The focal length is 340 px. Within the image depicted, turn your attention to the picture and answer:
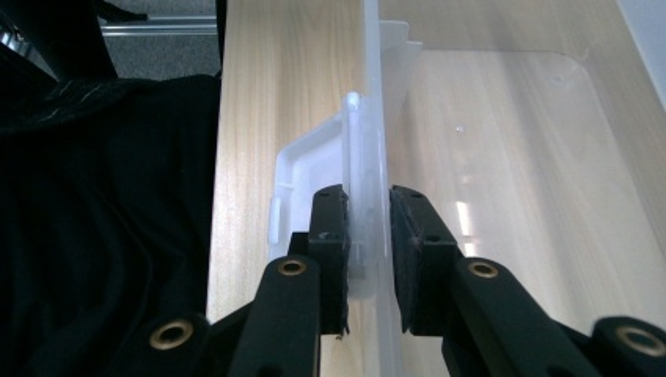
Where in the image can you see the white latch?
(314,181)

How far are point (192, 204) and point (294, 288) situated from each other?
24.7cm

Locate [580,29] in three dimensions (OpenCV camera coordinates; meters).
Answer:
(0.198, -0.127, 0.271)

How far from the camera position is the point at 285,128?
0.227 metres

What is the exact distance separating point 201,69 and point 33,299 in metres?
1.037

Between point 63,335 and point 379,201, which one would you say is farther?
point 63,335

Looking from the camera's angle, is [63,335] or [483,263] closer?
[483,263]

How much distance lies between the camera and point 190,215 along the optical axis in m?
0.283

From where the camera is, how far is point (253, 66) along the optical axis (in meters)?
0.249

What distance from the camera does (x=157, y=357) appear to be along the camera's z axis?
0.051 meters

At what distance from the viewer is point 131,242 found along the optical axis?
25.9 centimetres

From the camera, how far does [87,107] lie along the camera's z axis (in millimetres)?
281

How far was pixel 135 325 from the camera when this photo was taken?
239 millimetres

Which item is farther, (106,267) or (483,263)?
(106,267)

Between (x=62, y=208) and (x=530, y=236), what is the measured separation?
321mm

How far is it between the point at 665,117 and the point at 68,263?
16.90 inches

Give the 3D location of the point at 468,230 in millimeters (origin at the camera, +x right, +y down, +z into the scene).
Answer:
(80, 24, 200)

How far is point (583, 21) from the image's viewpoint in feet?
0.902
